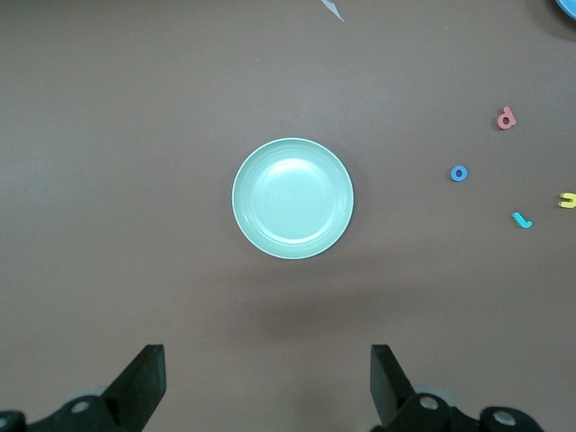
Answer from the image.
**Please report the distance between the lens and the green plate near (292, 198).
(A) 0.970 meters
(B) 0.352 meters
(C) 1.612 meters
(D) 0.584 meters**
(D)

**What's the range from the camera to point (449, 339)?
(A) 0.601 meters
(B) 0.289 meters
(C) 0.067 meters
(D) 0.139 meters**
(A)

**camera to point (314, 211) distance pls
(A) 1.143 meters
(B) 0.583 meters**
(B)

**what's the real distance point (189, 169) to the green plate near (292, 198)
(A) 0.290 meters
(B) 0.185 meters
(C) 0.118 meters
(D) 0.075 meters**
(B)

**0.35 meters — is point (362, 269) closer than that to the camera?
(A) Yes
(B) No**
(B)

**In three-dimensional space, how far apart are point (314, 211) and point (449, 339)?
(A) 0.197 meters
(B) 0.120 meters
(C) 0.324 meters
(D) 0.533 meters**
(C)

**Need depth of point (400, 105) from the camera.
(A) 0.384 meters
(B) 0.181 meters
(C) 0.559 meters
(D) 0.264 meters**
(C)

